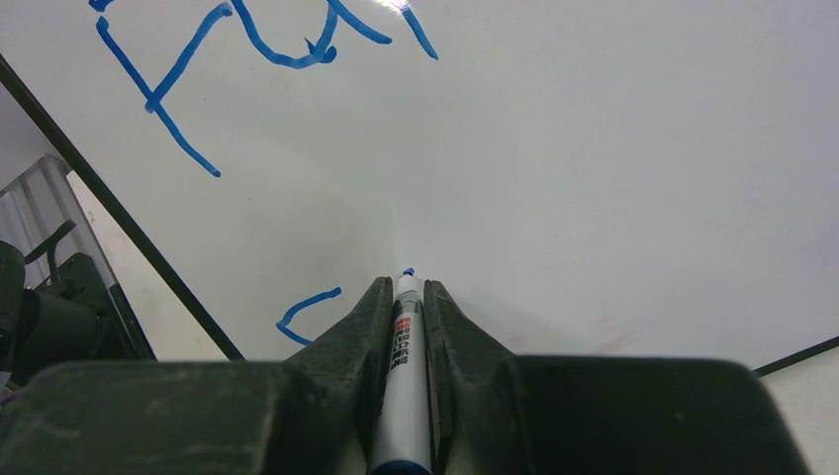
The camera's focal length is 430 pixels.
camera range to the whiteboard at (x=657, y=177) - 181 mm
